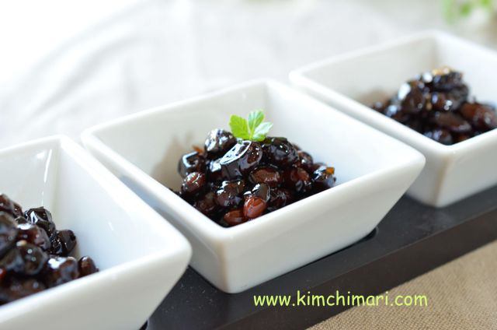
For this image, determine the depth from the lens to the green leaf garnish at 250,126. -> approximately 37.2cm
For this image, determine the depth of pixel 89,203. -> approximately 34.7cm
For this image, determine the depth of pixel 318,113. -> approximately 39.6cm
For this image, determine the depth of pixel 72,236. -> approximately 35.0cm
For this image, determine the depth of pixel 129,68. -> approximately 52.3cm
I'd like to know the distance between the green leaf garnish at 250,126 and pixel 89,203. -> approximately 6.5cm
